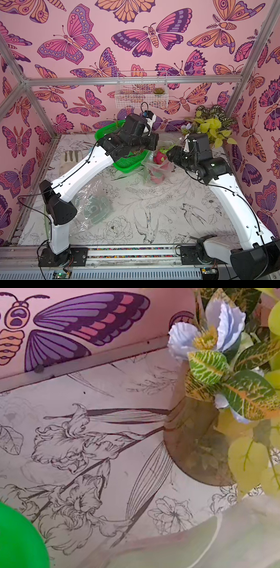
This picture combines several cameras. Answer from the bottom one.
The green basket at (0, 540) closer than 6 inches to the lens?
no
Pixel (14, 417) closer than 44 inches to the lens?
yes
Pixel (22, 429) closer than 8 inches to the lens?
no
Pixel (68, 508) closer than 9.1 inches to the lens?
no
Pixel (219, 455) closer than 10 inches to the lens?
no
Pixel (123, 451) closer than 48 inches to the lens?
yes
